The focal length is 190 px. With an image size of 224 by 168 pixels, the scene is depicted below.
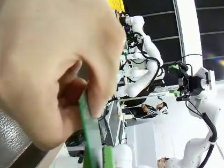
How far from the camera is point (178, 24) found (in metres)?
5.703

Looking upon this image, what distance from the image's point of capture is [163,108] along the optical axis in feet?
13.933

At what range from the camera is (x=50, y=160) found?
666 millimetres

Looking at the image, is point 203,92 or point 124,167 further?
point 124,167

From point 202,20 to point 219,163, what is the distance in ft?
14.485

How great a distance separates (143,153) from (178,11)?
487.0 centimetres

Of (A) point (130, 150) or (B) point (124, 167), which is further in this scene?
(A) point (130, 150)

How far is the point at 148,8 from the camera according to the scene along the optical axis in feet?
18.949

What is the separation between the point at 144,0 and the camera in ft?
18.770

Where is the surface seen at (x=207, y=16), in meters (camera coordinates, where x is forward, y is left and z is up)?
(5.393, -3.028, 2.166)

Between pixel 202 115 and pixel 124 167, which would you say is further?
pixel 124 167

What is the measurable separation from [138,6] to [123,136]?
459.3 cm

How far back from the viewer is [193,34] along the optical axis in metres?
5.655

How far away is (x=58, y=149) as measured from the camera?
0.747 m

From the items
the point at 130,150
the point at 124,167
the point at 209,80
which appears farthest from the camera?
the point at 130,150

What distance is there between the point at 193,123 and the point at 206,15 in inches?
140.25

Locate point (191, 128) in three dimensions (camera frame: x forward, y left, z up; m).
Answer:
(3.866, -1.734, -0.940)

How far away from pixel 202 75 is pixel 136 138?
6.072 feet

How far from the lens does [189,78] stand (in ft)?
2.417

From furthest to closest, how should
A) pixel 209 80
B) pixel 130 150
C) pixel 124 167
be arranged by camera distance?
pixel 130 150 > pixel 124 167 > pixel 209 80

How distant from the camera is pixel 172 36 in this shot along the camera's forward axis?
231.19 inches

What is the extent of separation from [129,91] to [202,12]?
16.264ft

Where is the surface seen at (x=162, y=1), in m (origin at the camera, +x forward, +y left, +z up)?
(5.604, -1.615, 2.623)
